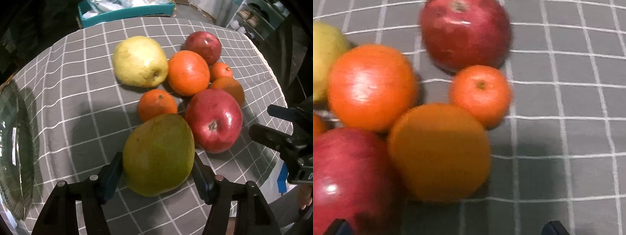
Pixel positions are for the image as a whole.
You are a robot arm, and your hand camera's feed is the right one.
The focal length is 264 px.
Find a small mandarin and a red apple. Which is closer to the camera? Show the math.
Small mandarin: pixel (481, 93), depth: about 16.4 cm
Red apple: pixel (342, 181), depth: about 12.5 cm
Comparison: 12.5 < 16.4
Closer: red apple
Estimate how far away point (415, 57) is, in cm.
22.1
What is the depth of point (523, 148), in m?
0.188
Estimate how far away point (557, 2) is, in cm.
21.4
